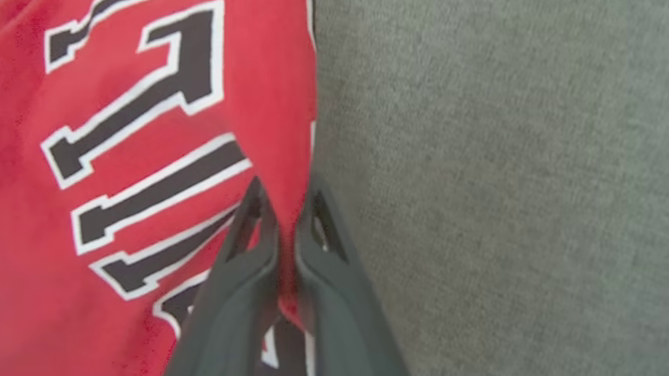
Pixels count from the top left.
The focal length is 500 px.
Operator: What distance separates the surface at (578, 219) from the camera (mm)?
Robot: 129 mm.
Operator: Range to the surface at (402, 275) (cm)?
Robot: 14.0 cm.
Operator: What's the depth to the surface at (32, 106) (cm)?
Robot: 12.7 cm.
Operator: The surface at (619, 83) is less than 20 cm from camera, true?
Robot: Yep.
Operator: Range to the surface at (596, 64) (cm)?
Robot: 13.1 cm.
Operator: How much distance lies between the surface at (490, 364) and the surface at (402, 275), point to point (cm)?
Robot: 3.0 cm.
